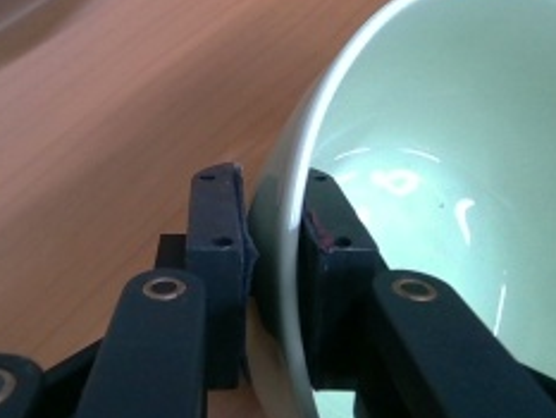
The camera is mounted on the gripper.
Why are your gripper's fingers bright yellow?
They aren't; they're dark, nearly black.
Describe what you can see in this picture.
The two dark fingers of my gripper are on either side of the rim of a pale green bowl, which is on a brown wood-grain surface.
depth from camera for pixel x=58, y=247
approx. 12 cm
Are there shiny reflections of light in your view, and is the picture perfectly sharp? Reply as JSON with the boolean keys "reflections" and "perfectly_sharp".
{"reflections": true, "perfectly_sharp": false}
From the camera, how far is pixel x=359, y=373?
approx. 8 cm
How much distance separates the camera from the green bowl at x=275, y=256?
approx. 8 cm
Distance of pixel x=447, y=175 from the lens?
approx. 16 cm
